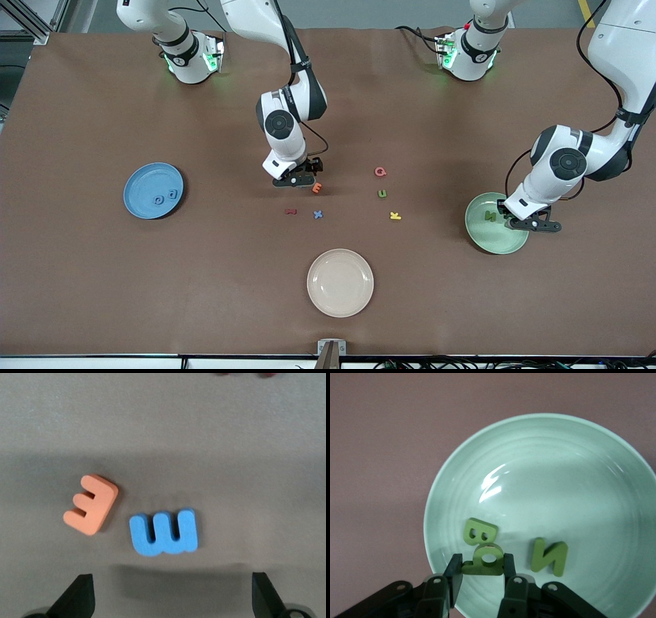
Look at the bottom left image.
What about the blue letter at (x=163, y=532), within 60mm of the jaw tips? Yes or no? Yes.
